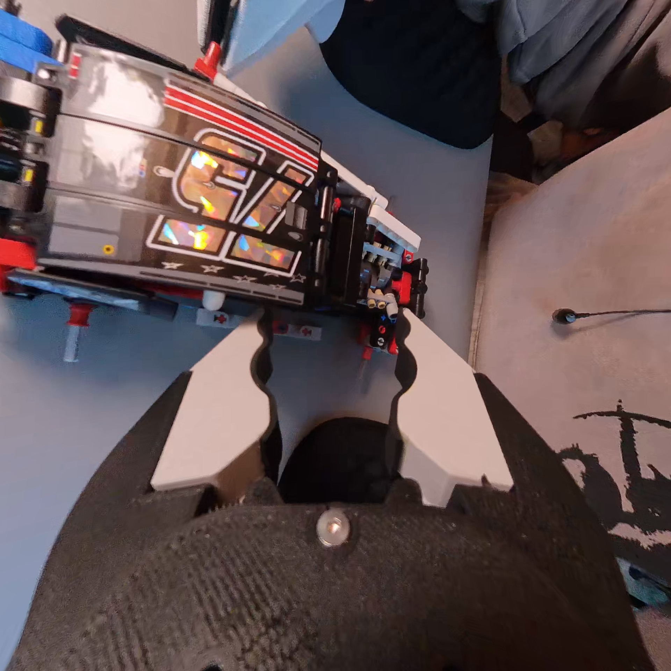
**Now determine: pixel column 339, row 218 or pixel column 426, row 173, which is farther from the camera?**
Pixel column 426, row 173

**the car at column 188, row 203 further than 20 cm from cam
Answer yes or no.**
No

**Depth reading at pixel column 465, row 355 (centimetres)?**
About 26.3 cm

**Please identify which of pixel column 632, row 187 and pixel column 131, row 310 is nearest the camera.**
Pixel column 131, row 310

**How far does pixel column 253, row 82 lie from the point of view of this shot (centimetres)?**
About 17.3 cm

